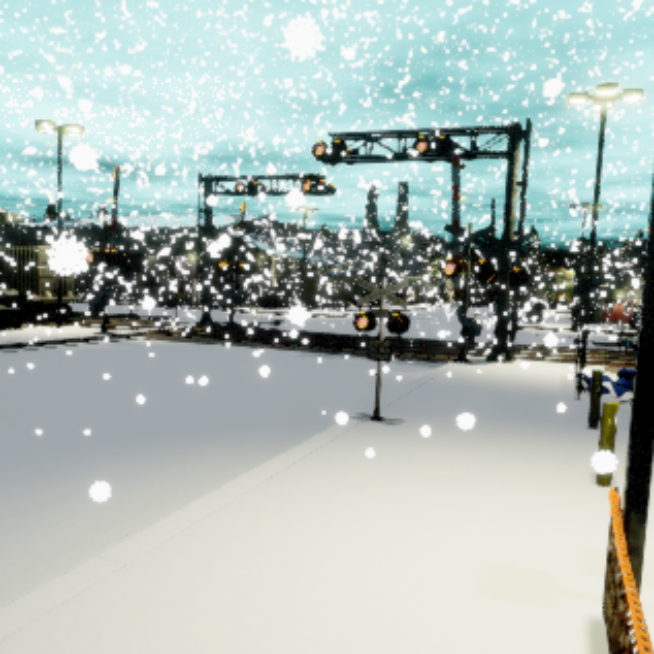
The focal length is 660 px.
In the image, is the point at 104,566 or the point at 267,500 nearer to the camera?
the point at 104,566

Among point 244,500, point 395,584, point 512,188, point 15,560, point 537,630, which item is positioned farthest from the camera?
point 512,188

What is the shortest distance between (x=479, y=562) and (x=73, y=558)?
412cm

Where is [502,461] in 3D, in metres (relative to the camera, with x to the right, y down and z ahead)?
(2.76, 2.16, 10.43)

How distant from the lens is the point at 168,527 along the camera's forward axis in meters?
6.84

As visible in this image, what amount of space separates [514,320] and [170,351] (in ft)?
44.3

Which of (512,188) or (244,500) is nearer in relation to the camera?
(244,500)

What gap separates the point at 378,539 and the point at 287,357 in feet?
63.3

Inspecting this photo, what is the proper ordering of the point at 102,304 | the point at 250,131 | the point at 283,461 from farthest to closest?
the point at 102,304 > the point at 250,131 > the point at 283,461

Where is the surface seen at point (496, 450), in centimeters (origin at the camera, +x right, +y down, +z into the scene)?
(282, 212, 1107)

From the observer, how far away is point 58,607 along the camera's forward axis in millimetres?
5099

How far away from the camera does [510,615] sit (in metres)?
5.35

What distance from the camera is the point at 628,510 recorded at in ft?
18.2

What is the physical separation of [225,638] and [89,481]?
5.17 meters

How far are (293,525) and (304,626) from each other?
2.17 metres

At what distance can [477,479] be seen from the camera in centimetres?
930

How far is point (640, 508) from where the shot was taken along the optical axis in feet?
18.1

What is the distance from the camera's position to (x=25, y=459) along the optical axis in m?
10.2

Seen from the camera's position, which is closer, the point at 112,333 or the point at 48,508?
the point at 48,508

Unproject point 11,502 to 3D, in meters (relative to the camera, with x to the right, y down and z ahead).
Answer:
(-4.03, 2.26, 8.22)

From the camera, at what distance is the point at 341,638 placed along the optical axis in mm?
4845

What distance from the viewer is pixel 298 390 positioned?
1805 centimetres

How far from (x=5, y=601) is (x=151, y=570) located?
124cm
